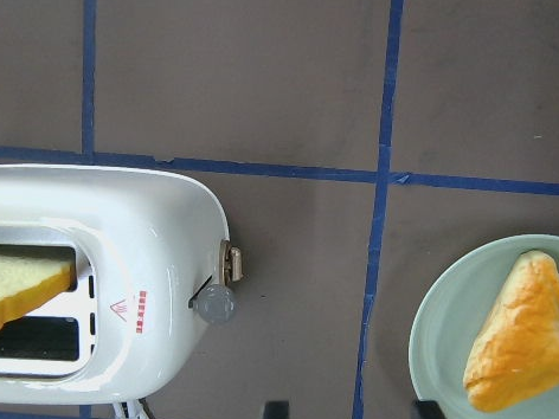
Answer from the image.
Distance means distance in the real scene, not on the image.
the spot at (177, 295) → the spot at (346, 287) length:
0.190 m.
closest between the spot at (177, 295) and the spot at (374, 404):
The spot at (177, 295).
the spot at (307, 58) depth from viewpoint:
0.444 m.
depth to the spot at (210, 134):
0.456 m.
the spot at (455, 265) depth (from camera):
0.442 m.
